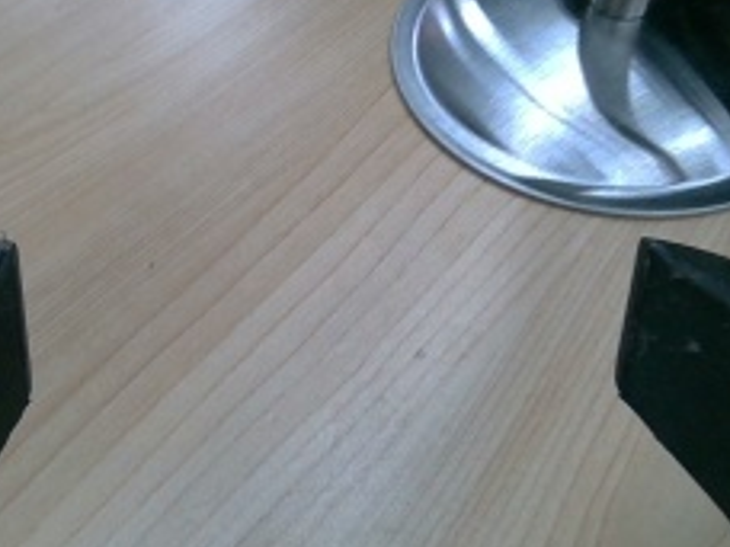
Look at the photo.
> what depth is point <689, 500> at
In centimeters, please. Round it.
18 centimeters
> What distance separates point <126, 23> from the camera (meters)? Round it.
0.27 meters
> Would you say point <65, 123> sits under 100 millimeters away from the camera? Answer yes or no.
no
